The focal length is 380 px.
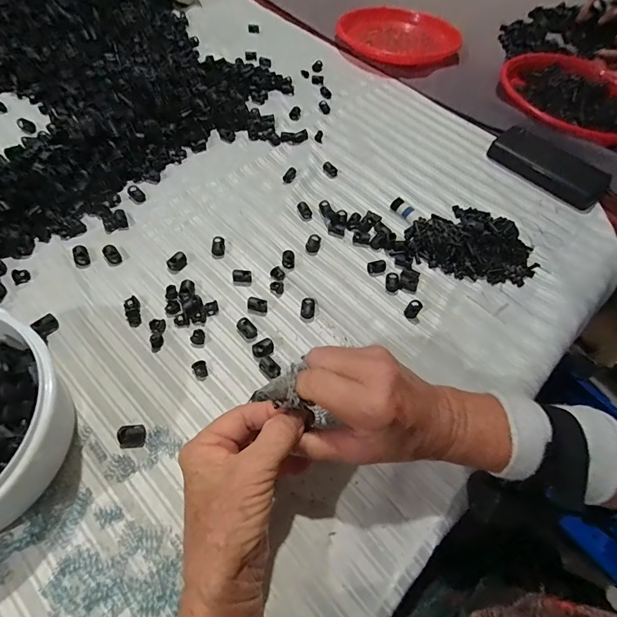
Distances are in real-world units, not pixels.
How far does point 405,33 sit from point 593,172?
16.18 inches

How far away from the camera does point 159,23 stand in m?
0.62

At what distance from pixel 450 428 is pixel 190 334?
240mm

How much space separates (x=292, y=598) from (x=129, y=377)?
21.5cm

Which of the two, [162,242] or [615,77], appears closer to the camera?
[162,242]

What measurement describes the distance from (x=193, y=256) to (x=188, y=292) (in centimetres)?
5.2

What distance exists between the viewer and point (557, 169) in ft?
1.70

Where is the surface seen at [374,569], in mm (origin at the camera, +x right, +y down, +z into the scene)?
(48, 189, 276)

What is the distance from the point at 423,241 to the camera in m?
0.44

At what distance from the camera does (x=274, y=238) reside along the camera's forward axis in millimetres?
431

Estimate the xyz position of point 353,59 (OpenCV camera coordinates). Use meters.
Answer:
(0.078, -0.436, 0.668)

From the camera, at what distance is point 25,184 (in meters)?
0.40

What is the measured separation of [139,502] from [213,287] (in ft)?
0.66

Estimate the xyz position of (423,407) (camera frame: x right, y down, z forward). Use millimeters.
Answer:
(76, 65, 251)

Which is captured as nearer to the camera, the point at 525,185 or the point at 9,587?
the point at 9,587

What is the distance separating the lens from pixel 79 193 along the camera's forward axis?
1.391 ft

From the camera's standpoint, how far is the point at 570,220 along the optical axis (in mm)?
471

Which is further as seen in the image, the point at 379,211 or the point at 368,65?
the point at 368,65

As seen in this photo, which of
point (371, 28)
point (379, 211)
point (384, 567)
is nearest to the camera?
point (384, 567)

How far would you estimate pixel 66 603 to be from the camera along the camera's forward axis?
252mm

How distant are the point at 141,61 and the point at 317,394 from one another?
57.2 centimetres

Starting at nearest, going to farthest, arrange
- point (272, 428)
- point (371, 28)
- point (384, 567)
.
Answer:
point (272, 428), point (384, 567), point (371, 28)

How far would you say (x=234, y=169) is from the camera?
484 millimetres
